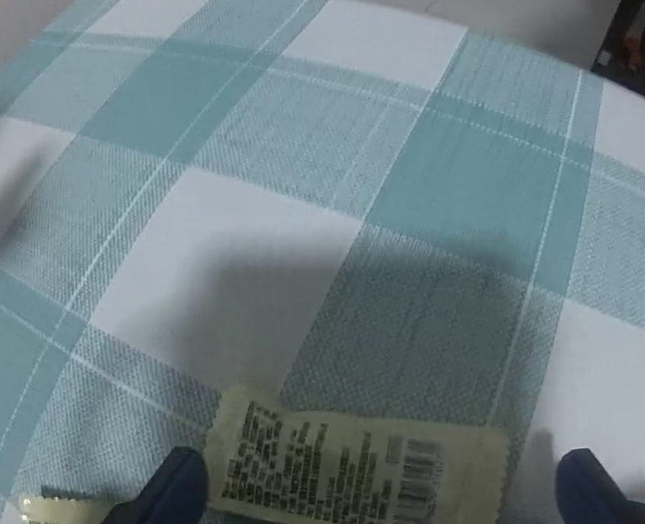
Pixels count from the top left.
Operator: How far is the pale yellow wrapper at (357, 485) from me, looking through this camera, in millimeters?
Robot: That's 115 millimeters.
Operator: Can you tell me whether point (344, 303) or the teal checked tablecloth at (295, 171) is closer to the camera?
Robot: Should be point (344, 303).
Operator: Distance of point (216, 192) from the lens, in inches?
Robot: It's about 6.7 inches away.
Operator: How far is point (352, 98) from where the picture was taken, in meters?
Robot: 0.187 meters from the camera.
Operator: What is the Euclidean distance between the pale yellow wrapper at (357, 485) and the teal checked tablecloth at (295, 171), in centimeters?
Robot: About 10.8 centimeters.
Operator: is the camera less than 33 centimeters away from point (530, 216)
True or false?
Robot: true
